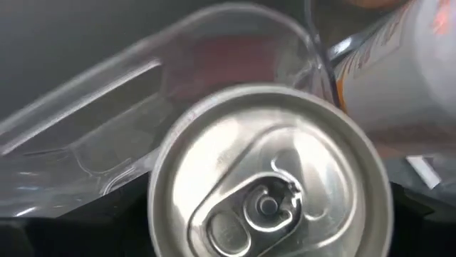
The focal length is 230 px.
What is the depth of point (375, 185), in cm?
6.7
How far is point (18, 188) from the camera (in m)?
0.168
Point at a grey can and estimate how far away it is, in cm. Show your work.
Location: (269, 185)
Opposite edges: (154, 170), (384, 170)
Span in the image = 384 - 154 = 230 px
Real span ≈ 6.6 cm
Distance from the camera = focal length · real span / span in the image = 230 · 6.6 / 230 = 6.6 cm
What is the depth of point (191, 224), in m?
0.064
